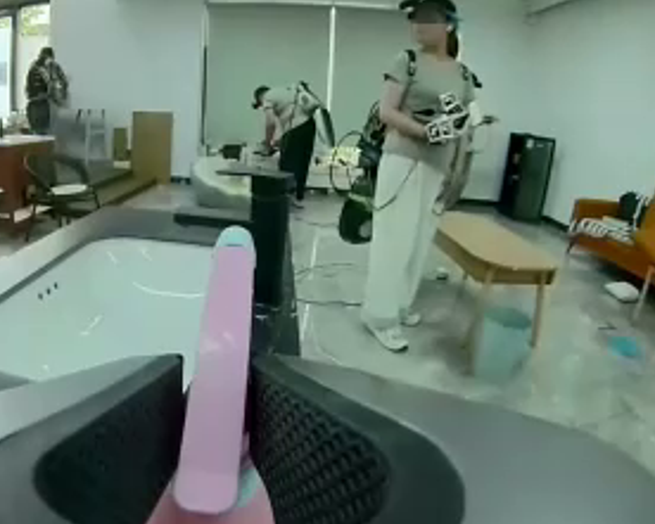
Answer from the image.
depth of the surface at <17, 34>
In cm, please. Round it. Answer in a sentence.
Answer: The camera sees the surface at <17, 34> at a depth of 323 centimeters.
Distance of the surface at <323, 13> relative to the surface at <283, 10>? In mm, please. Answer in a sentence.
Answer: The distance from the surface at <283, 10> to the surface at <323, 13> is 544 millimeters.
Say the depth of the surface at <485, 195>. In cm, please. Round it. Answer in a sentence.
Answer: The estimated depth of the surface at <485, 195> from the camera is 518 centimeters.
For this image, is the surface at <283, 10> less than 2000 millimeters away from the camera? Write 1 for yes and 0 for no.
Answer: 0
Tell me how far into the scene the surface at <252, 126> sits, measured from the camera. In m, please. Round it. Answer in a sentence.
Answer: Seen from the camera, the surface at <252, 126> lies at a depth of 4.62 meters.
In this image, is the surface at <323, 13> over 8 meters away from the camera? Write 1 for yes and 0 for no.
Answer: 0
